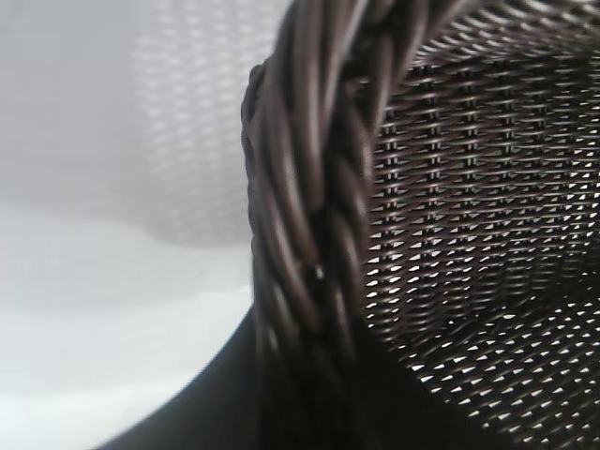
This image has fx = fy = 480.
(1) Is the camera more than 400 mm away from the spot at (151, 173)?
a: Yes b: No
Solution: b
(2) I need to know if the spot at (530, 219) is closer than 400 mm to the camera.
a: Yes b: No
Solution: a
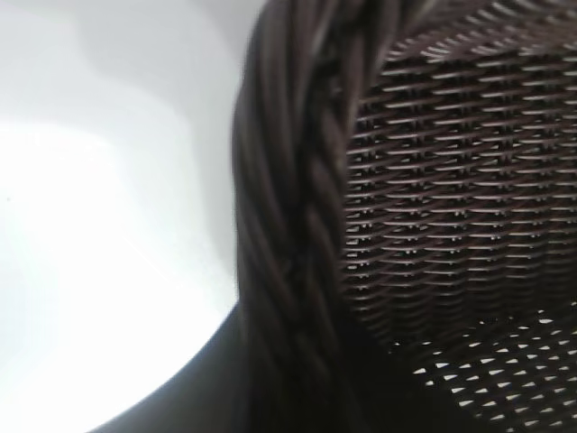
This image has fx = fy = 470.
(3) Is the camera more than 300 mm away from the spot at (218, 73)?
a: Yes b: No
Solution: b
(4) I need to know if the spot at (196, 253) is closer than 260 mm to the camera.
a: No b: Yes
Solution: b
